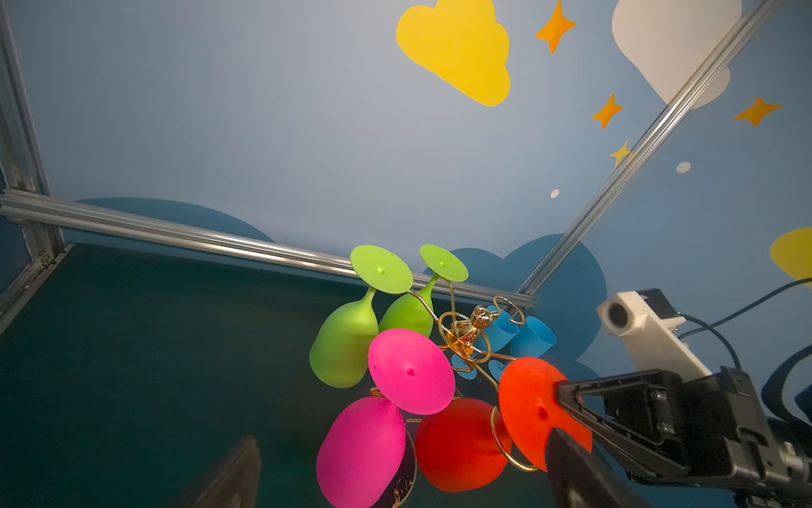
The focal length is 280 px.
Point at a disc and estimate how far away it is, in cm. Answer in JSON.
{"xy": [379, 267], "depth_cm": 31.2}
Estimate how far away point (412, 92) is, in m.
0.53
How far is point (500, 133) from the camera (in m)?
0.63
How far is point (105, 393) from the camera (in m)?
0.38
